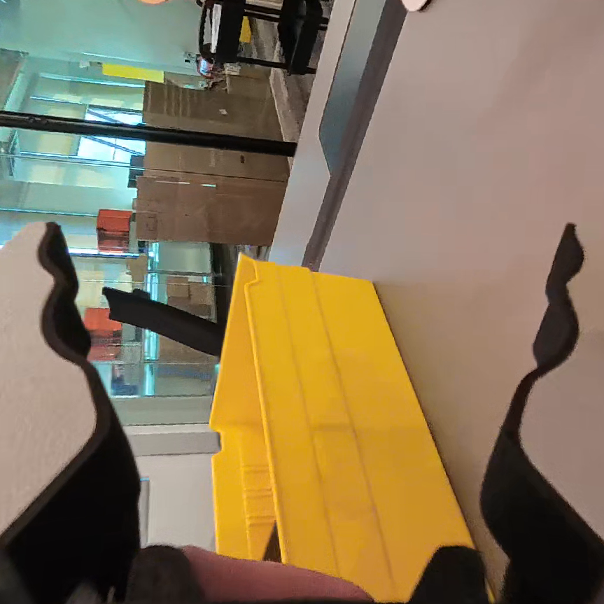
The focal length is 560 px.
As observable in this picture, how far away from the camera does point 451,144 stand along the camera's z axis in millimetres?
321

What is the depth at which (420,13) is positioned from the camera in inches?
14.07

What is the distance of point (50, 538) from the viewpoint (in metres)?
0.066

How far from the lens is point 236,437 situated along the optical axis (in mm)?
527

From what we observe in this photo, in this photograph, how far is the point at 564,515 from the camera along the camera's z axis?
2.55 inches
